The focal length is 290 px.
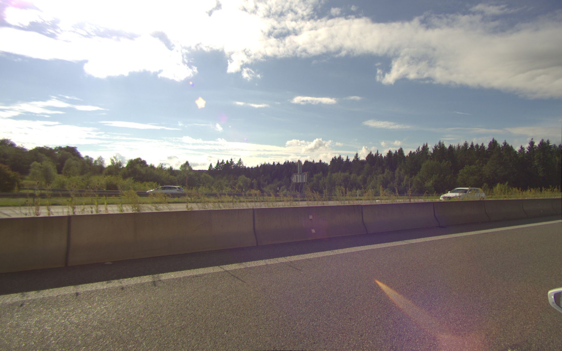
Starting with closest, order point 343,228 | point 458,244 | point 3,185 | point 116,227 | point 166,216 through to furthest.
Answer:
point 116,227
point 166,216
point 458,244
point 343,228
point 3,185

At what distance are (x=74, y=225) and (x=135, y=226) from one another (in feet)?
3.17

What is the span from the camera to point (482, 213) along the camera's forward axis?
11863 mm

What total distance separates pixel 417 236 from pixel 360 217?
1589 millimetres

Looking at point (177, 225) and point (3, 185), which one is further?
point (3, 185)

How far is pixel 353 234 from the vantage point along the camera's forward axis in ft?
26.2

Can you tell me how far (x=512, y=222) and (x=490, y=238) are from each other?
445 cm

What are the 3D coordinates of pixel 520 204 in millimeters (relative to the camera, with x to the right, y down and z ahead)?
(11450, 1251, 13897)

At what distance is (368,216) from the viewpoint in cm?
867

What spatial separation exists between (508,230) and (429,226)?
231 cm

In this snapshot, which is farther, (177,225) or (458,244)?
(458,244)

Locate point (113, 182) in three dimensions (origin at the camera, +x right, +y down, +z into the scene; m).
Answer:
(-27.60, 0.84, 46.86)

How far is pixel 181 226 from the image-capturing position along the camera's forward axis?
19.4 ft

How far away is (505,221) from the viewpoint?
1104 cm

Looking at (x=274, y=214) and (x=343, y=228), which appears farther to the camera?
(x=343, y=228)

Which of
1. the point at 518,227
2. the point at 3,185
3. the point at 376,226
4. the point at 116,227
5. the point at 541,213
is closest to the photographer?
the point at 116,227

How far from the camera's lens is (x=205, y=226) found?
6157 millimetres

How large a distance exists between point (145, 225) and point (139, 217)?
20cm

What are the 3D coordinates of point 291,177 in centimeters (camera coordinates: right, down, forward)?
(94, -2, 3351)

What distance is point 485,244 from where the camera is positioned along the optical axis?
7.07 meters

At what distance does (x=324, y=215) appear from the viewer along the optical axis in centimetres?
784

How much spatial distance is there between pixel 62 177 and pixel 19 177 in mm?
22058

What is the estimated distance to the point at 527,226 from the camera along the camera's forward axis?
9819 mm
